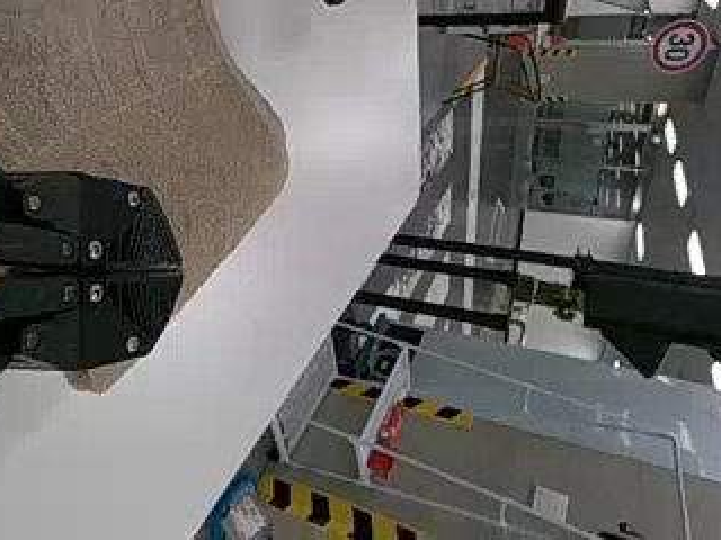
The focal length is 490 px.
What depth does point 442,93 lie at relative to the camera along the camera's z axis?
391.1 centimetres

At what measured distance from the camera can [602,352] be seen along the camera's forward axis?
9.216 metres

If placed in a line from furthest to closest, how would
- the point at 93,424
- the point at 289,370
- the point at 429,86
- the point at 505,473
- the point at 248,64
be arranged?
the point at 429,86, the point at 505,473, the point at 289,370, the point at 248,64, the point at 93,424

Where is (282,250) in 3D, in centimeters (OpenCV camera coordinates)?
(-7.3, -1.8, 45.5)

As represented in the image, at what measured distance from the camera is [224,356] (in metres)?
0.396

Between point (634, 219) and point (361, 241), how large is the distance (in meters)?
10.208

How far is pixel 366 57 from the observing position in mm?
552

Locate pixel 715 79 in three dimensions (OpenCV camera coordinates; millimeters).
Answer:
(4145, -2229, 5795)

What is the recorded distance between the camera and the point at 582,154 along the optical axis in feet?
29.782

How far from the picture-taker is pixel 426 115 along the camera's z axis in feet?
11.714

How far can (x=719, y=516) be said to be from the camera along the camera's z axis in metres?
1.855

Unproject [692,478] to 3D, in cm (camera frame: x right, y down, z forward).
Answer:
(133.4, 83.9, 199.5)

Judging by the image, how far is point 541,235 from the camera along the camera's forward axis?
10086mm

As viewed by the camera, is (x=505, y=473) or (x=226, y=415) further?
(x=505, y=473)

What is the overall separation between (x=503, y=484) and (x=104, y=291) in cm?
218.5

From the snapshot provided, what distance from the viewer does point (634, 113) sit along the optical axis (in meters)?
8.356

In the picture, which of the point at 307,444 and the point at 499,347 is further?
the point at 499,347

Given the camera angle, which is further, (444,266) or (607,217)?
(607,217)

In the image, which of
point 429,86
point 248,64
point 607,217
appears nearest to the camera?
point 248,64

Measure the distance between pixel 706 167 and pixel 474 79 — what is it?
3144 millimetres

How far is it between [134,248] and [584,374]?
269.3 centimetres

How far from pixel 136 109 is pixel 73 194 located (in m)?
0.100

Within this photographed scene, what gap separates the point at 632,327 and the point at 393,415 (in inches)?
39.37
